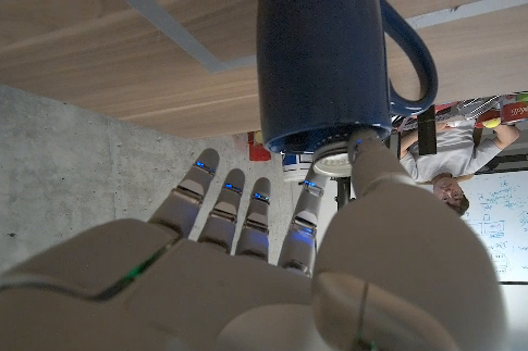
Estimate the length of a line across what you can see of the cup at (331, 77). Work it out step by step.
Actual size ~ 11.5 cm
Edges: (258, 77), (437, 77)
Size in the image = 437 - 258 = 179 px
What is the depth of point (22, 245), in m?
0.28
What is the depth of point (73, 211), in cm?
32.8
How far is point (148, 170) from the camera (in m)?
0.46
